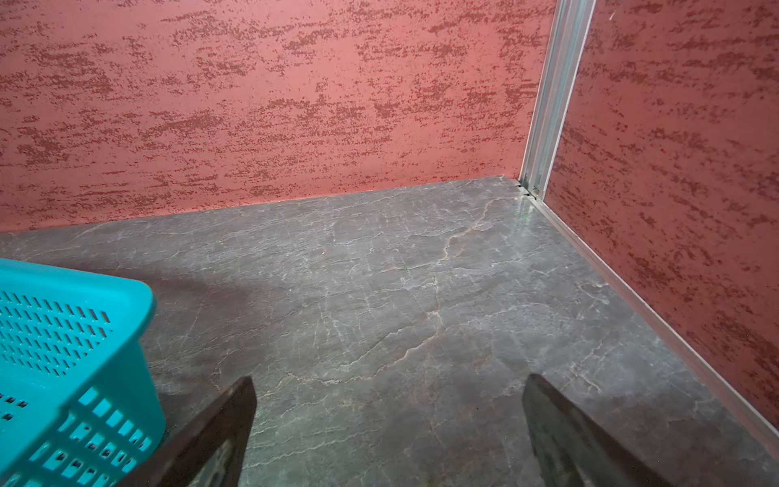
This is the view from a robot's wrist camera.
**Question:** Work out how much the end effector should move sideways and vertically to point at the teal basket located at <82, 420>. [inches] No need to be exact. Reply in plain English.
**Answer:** 6 in to the left and 2 in down, then it's aligned.

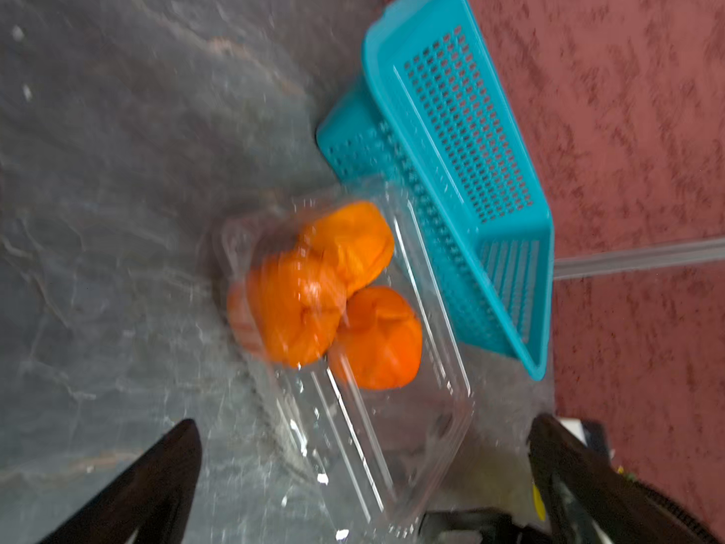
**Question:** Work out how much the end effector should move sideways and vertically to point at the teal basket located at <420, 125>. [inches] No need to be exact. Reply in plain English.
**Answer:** 3 in to the right and 1 in up, then it's aligned.

